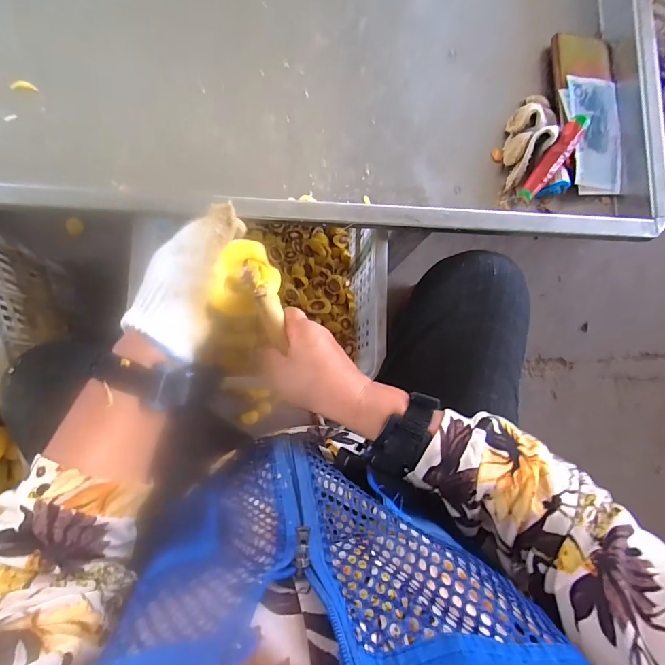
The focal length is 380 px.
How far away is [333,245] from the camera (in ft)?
2.81

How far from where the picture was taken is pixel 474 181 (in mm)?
478

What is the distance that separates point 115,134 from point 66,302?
450mm

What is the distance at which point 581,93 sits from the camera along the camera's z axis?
485 millimetres

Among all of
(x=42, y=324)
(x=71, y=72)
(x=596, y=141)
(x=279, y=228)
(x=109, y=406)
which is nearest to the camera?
(x=109, y=406)

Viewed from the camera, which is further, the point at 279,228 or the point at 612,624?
the point at 279,228

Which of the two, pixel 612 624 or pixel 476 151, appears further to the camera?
pixel 476 151

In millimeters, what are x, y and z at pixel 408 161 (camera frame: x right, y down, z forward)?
(91, -205, 460)

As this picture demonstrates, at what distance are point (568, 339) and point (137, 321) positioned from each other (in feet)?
3.29

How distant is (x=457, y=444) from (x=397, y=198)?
294 millimetres

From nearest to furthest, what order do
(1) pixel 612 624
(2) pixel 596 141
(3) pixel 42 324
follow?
(1) pixel 612 624 < (2) pixel 596 141 < (3) pixel 42 324

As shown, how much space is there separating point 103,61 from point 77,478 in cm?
44.6

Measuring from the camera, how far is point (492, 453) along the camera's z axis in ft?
0.92

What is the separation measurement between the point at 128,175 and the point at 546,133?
18.87 inches

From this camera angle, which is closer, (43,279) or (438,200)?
(438,200)

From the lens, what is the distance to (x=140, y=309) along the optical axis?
281mm

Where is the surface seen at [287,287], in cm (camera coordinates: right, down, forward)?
(-8.3, -8.3, 71.4)

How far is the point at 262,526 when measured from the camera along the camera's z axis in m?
0.25

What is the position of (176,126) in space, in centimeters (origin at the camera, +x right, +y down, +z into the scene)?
(-17.7, -23.3, 43.5)

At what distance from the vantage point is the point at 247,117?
17.48 inches

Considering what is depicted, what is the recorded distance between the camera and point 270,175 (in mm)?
441

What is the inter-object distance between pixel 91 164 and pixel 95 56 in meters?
0.12

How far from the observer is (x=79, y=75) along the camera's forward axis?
1.399ft
